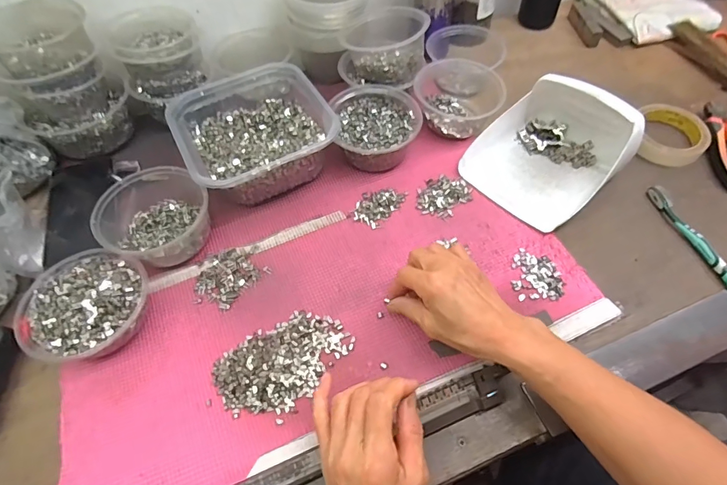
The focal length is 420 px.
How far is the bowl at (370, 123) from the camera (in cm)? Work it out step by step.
Edges: (331, 109), (420, 109)
True span: about 11.4 cm
Span in the image = 420 - 331 = 89 px
Distance from the camera = focal length * true span / span in the image = 420 * 11.4 / 89 = 53.8 cm
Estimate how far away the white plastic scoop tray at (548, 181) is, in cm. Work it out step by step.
Edges: (497, 205), (609, 92)
True span: about 19.1 cm
Span in the image = sqrt((609 - 497)^2 + (205 - 92)^2) = 159 px
Distance from the camera = focal length * true span / span in the image = 420 * 19.1 / 159 = 50.5 cm
